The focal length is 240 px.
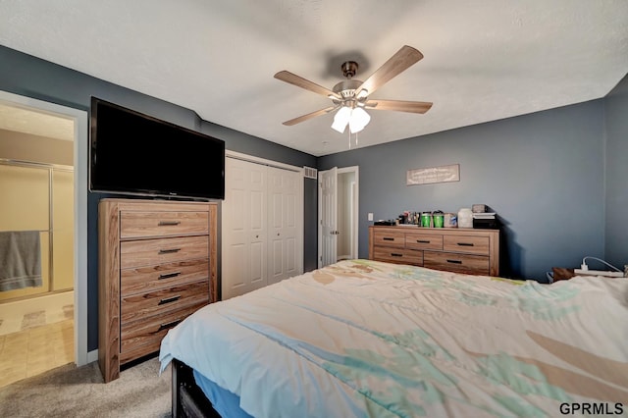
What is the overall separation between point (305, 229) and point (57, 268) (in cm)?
364

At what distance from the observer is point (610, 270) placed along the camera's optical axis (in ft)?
7.41

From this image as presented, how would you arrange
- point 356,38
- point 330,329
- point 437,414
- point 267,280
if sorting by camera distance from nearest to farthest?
point 437,414 < point 330,329 < point 356,38 < point 267,280

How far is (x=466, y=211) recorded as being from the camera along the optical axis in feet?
9.72

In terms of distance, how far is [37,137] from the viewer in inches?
125

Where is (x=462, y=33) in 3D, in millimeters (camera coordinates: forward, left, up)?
(1503, -946, 1114)

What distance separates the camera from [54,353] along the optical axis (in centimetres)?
212

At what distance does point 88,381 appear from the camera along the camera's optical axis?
178cm

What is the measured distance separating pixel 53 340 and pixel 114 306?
51.5 inches

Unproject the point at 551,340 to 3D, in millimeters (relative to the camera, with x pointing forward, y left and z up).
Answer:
(944, -951, -527)

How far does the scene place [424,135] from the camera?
11.4 ft

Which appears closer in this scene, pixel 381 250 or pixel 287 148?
pixel 381 250

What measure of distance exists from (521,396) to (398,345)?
1.21 ft

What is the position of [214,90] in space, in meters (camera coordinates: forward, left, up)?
(2.26, 0.95, 1.13)

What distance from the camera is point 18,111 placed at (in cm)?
248

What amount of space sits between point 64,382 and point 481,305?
2930mm

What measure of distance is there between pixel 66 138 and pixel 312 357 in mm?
4520

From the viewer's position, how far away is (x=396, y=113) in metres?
2.70

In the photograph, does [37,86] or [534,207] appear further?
[534,207]

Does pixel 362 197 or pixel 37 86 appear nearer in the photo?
pixel 37 86

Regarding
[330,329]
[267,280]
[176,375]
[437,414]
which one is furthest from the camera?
[267,280]

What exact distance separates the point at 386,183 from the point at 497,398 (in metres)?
3.39

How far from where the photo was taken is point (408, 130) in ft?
10.8
